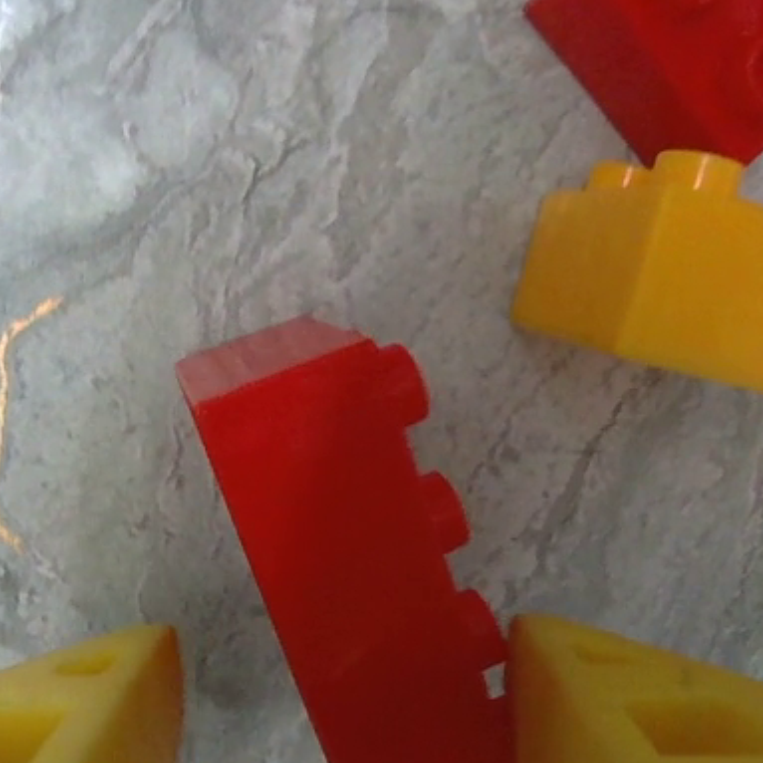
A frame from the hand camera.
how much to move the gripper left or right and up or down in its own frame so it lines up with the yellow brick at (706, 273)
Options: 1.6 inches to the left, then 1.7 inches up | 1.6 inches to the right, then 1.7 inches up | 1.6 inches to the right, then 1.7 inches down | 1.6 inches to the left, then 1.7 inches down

1.6 inches to the right, then 1.7 inches up

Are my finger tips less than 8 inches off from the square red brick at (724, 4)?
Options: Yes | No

Yes

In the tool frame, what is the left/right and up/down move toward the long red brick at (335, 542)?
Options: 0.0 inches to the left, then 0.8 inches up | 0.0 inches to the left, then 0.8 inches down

0.0 inches to the left, then 0.8 inches up

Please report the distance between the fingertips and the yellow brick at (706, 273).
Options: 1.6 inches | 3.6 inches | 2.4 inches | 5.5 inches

2.4 inches

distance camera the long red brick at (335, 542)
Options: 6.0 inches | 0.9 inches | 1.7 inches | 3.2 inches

3.2 inches

